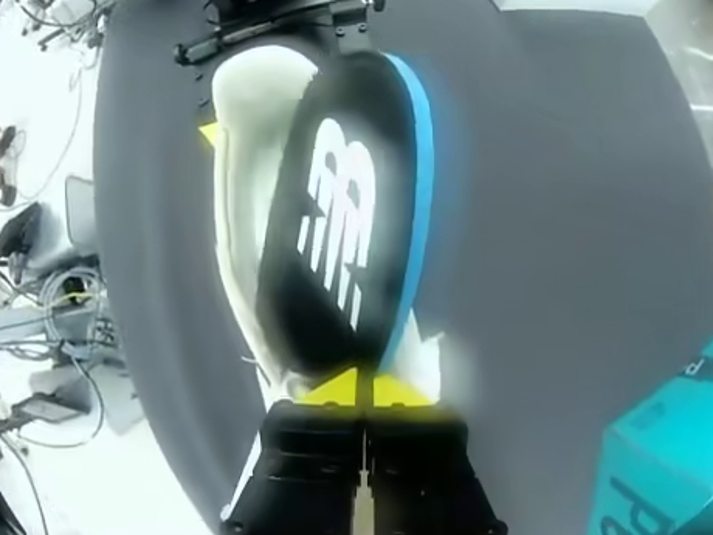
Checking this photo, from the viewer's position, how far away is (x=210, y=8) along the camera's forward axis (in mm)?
216

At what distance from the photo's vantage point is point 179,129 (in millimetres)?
218

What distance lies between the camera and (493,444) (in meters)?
0.22

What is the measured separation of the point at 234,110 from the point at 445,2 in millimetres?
236

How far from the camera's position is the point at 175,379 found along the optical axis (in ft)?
0.72

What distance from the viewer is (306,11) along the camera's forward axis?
0.16m

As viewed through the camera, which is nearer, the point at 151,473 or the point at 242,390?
the point at 242,390

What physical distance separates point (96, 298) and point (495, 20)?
44.68 inches

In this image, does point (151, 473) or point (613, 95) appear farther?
point (151, 473)

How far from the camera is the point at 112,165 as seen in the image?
0.22 meters

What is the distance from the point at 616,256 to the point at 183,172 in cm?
36.7

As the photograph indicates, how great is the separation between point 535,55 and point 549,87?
3.6 centimetres

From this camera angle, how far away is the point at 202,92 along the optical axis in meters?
0.18

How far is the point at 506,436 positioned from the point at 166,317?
0.28 metres

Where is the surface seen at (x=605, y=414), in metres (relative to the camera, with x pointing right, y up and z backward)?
(0.235, -0.146, -0.223)

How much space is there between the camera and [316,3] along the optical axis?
0.15 m

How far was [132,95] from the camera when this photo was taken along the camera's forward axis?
0.713 ft

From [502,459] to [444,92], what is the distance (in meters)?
0.30

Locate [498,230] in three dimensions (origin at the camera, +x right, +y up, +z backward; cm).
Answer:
(10.3, 2.6, -22.1)

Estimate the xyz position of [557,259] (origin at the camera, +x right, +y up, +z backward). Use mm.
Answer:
(156, 4, -221)
